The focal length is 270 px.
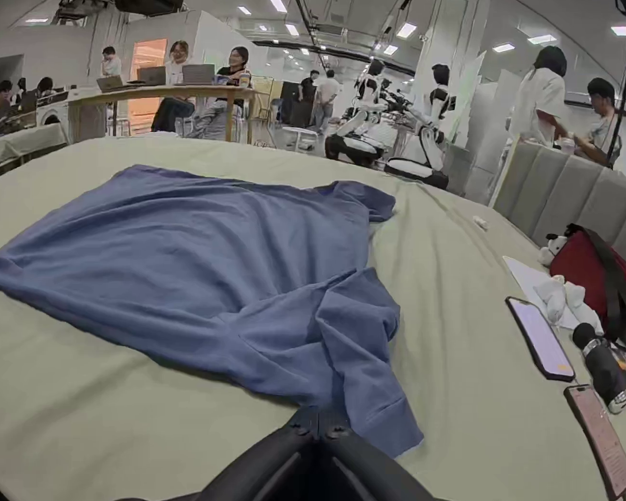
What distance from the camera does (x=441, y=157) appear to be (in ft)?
9.017

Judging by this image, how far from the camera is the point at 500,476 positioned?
125mm

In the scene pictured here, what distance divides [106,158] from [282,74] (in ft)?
26.552

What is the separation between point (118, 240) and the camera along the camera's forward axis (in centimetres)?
30.2

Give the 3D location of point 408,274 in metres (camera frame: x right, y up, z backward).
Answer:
(0.133, -0.032, -0.362)

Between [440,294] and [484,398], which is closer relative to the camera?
[484,398]

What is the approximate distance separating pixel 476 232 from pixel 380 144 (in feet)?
11.992

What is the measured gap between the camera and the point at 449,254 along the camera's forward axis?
45.7cm

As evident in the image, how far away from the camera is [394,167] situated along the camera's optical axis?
9.093 feet

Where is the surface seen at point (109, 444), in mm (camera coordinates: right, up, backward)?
(-134, -117, -112)

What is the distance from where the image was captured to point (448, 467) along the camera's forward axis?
13.6 cm

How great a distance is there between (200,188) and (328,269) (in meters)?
0.313

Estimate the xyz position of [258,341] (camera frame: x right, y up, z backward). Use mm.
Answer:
(-44, -70, -202)

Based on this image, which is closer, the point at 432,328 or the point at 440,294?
the point at 432,328

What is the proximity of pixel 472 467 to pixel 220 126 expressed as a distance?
2.841 m

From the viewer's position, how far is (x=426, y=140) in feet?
8.783

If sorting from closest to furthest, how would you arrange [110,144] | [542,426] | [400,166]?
[542,426] < [110,144] < [400,166]

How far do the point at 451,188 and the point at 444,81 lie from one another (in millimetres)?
1343

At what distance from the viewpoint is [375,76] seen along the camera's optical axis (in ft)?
10.284

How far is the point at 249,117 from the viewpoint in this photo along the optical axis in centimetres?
225.1

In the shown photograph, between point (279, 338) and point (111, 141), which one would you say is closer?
point (279, 338)

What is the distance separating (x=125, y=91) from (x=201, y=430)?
7.771 feet

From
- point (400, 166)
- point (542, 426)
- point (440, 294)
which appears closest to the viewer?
point (542, 426)
